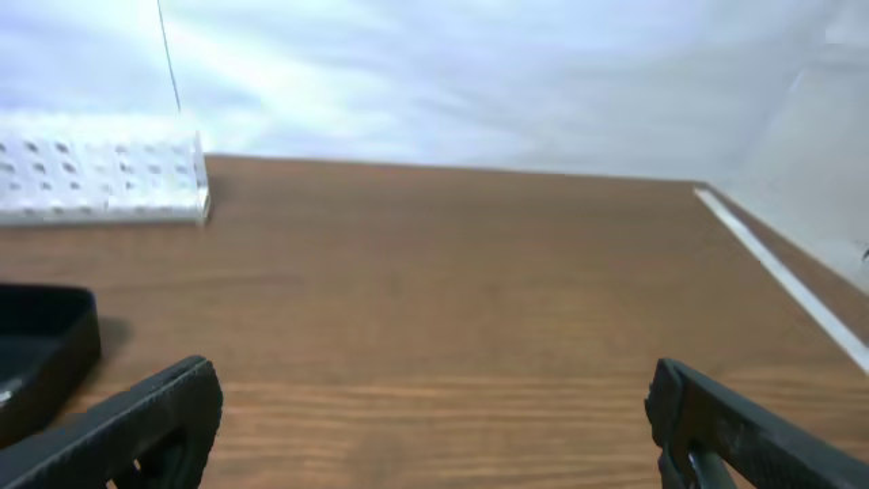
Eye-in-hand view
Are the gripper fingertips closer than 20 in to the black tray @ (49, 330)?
Yes
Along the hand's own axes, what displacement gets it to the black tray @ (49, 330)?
10.6 in to the left, then 4.8 in down, then 6.5 in forward
